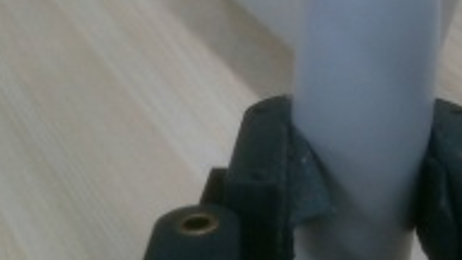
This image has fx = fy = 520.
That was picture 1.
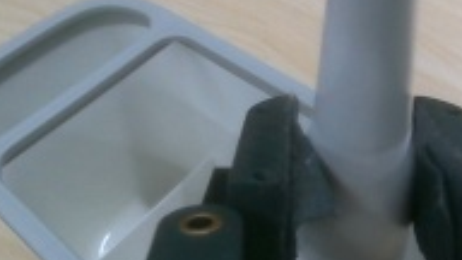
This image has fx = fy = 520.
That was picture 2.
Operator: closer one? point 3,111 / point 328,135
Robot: point 328,135
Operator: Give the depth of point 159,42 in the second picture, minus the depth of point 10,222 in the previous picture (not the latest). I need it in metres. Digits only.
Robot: -0.089
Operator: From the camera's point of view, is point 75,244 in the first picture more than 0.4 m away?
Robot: no
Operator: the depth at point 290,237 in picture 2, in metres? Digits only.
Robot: 0.078
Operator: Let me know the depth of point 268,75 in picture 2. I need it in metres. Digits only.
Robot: 0.154
